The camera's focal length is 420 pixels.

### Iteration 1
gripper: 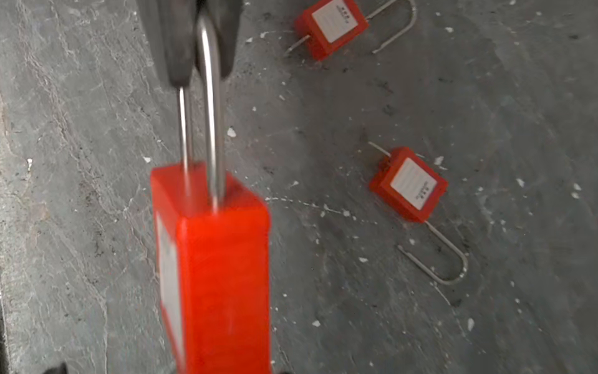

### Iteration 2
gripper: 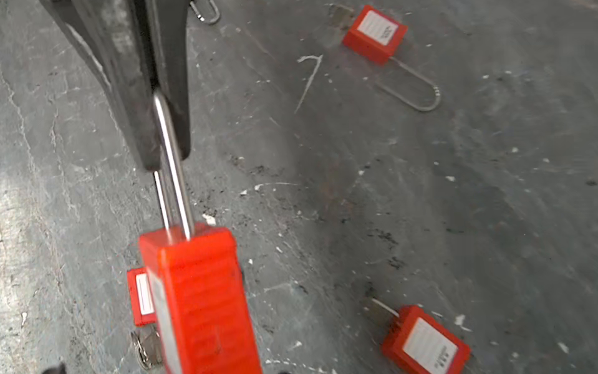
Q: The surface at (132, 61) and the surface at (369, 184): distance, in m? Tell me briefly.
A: That's roughly 0.321 m.
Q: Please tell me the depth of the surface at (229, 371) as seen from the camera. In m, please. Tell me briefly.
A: Close to 0.109 m.
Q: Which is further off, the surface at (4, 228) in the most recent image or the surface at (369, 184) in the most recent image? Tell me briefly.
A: Farther: the surface at (369, 184) in the most recent image
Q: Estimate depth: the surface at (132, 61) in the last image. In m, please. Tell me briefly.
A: Approximately 0.100 m.
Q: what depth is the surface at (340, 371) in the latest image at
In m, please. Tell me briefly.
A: Somewhere near 0.350 m.
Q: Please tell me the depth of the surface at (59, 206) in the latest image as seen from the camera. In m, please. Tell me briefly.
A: 0.318 m.
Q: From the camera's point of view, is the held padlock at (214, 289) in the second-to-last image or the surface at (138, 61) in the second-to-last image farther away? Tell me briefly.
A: The surface at (138, 61) in the second-to-last image is further away.
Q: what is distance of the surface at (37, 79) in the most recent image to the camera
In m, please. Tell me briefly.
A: Close to 0.345 m.
